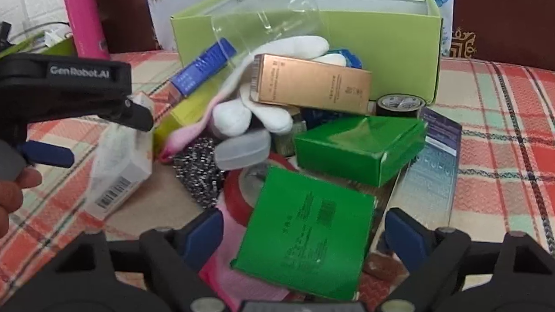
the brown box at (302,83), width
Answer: 3.0 cm.
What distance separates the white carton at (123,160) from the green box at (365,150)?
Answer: 16.4 cm.
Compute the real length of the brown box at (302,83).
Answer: 7.8 cm.
